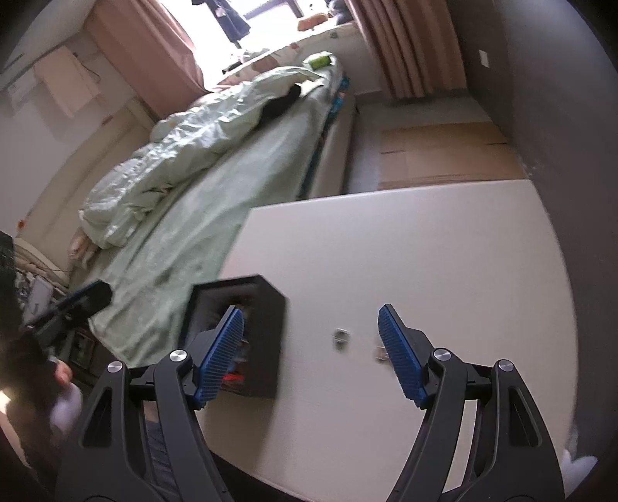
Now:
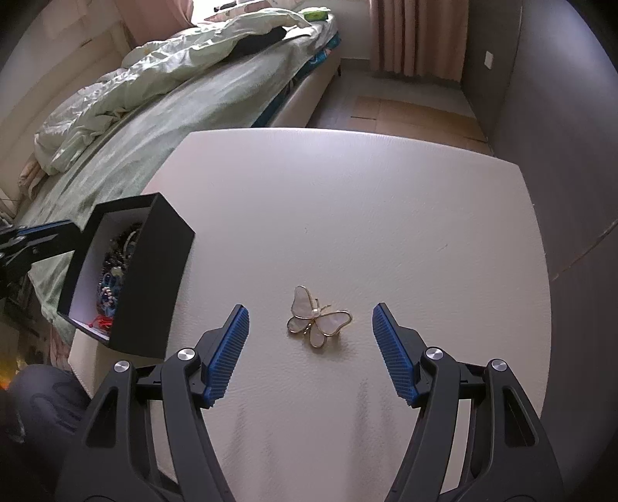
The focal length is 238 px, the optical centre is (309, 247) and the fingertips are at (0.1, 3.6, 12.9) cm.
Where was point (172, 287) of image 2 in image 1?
[277, 343]
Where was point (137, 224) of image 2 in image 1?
[234, 297]
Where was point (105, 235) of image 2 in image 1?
[204, 308]
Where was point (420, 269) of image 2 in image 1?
[460, 296]
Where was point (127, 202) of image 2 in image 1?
[226, 282]
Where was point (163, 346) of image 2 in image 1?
[275, 389]
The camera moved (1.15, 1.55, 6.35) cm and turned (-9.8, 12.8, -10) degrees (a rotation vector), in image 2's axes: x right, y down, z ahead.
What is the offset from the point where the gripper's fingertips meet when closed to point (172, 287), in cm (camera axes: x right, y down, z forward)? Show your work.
Match in image 1: (277, 343)
Lens distortion: too large to triangulate
Depth by eye ≈ 16.7 cm
Right of the camera ≈ -11.0 cm
Down from the camera ≈ 3.2 cm
Offset = (right, down, depth) - fingertips = (-11.0, 3.2, 16.7) - (0.1, 3.6, 12.9) = (-11.1, -0.4, 3.8) cm
If I closed now, would that point be between the fingertips? no
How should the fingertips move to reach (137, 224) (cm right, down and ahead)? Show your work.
Match in image 1: (234, 297)
Lens distortion: too large to triangulate
Depth by eye ≈ 17.9 cm
Right of the camera ≈ -16.1 cm
Down from the camera ≈ -2.2 cm
Offset = (right, down, depth) - fingertips = (-16.1, -2.2, 17.9) - (0.1, 3.6, 12.9) = (-16.2, -5.8, 5.0) cm
If I closed now, would that point be between the fingertips? no
